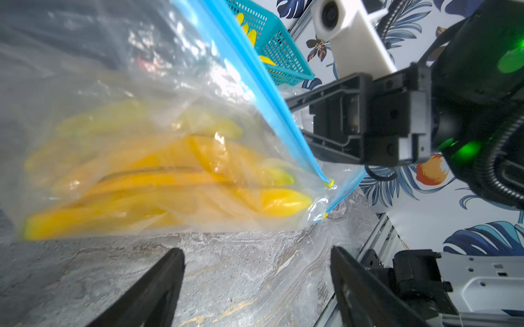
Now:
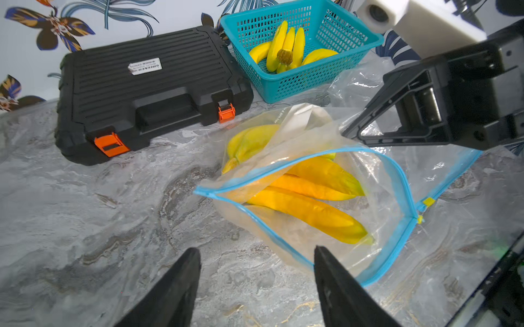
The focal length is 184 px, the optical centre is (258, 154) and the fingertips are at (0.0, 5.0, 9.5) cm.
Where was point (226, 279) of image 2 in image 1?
[75, 292]
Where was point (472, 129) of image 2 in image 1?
[387, 142]
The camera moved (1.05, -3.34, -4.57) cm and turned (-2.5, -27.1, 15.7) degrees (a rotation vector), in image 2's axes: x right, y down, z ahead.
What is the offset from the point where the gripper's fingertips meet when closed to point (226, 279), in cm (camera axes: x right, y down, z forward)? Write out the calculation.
In image 1: (75, 292)
Lens distortion: small
Corrected for the turn = (75, 292) rotated by (2.5, 27.1, -15.7) degrees = (230, 274)
Shift in y = 274 − 279 = -5 px, too small to triangulate
Estimated depth ≈ 27.9 cm
Right of the camera ≈ -4.9 cm
Down from the camera ≈ 17.9 cm
Offset = (right, down, depth) − fingertips = (-4.9, 17.9, 27.9) − (0.0, 5.0, 9.5) = (-4.9, 12.9, 18.4) cm
Is that point where the fingertips would close? no
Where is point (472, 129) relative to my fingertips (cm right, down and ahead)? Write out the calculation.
In image 1: (387, 142)
Lens distortion: small
Corrected for the turn = (387, 142) rotated by (2.5, 27.1, -15.7) degrees = (588, 44)
Shift in x = 588 − 472 = 116 px
Pixels from centre = 588 − 258 = 330 px
Depth = (focal length × move right − pixels from centre × move ahead) ÷ shift = (184 × 1.05 − 330 × (-4.57)) ÷ 116 = (193.2 − (-1508.1)) ÷ 116 = 1701.3 ÷ 116 = 14.7 cm
Right of the camera ≈ 17.3 cm
Down from the camera ≈ -1.8 cm
Offset = (right, down, depth) − fingertips = (17.3, -1.8, 14.7) − (0.0, 5.0, 9.5) = (17.3, -6.8, 5.2) cm
Is that point where the fingertips would close? no
